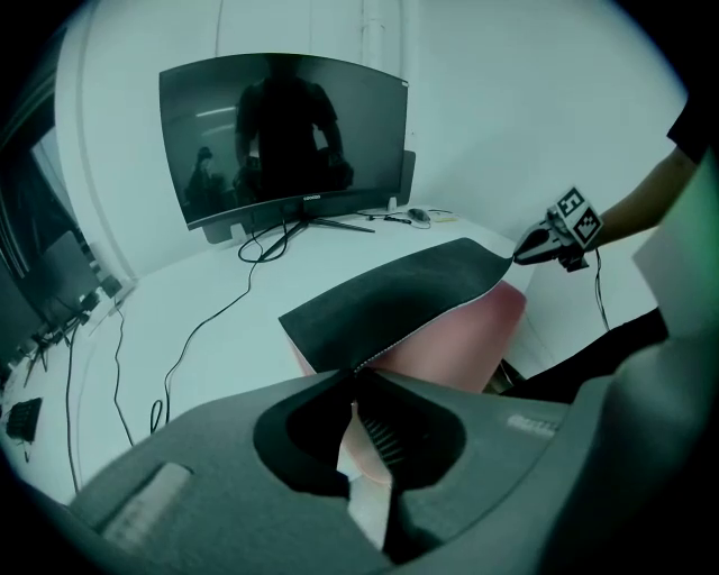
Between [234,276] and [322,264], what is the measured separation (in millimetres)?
201

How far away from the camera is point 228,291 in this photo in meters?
0.290

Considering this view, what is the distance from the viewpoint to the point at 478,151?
573 mm

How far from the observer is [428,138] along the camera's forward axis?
70.0 cm

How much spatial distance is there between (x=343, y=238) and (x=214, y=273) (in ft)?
1.133

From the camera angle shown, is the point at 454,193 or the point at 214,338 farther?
the point at 454,193

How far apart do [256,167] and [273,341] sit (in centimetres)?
36.7

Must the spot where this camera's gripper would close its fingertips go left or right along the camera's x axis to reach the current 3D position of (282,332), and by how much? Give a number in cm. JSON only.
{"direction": "left", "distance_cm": 11.6}

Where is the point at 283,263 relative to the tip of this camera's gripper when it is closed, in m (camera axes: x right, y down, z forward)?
(-0.176, -0.105, 0.256)

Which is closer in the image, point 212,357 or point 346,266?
point 212,357

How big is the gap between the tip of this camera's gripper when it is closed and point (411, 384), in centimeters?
3.9

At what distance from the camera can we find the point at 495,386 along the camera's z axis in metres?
0.750

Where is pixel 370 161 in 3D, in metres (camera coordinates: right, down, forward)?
(0.037, -0.360, 0.423)

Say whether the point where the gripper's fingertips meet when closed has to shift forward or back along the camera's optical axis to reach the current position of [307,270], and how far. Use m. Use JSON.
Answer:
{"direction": "forward", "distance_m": 0.238}

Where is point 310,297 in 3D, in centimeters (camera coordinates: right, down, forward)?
(-8.1, 1.9, 28.9)

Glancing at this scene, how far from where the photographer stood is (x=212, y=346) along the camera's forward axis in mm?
199

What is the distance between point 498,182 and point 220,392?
1094mm

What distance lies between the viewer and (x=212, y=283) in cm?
30.6

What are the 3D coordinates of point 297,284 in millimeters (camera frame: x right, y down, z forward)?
(-115, -3, 313)

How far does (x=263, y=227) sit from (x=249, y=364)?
0.437 meters

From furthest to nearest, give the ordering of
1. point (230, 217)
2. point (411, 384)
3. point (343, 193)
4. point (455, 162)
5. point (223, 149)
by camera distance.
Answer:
1. point (455, 162)
2. point (343, 193)
3. point (230, 217)
4. point (223, 149)
5. point (411, 384)

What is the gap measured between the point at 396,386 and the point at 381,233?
0.486 m

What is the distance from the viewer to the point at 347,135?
35.1 cm

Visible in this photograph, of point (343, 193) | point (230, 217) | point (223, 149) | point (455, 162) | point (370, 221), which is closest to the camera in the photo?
point (223, 149)

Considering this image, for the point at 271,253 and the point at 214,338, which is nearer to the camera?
the point at 214,338

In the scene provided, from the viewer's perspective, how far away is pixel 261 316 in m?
0.250

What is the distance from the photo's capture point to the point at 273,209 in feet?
1.520
